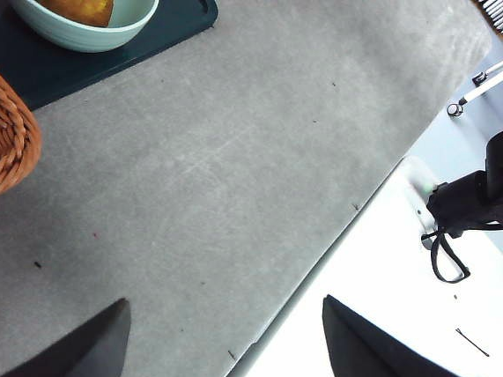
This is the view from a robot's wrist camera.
Along the horizontal axis, is the black tray at (43, 72) right of the end effector? Return a boolean.
false
Which way along the left-right axis of the frame is the bowl at (131, 15) from the hand?
left
Assuming the black tray at (43, 72) stays put, should the bowl at (131, 15) be carried down or up in the picture to reach it?
down
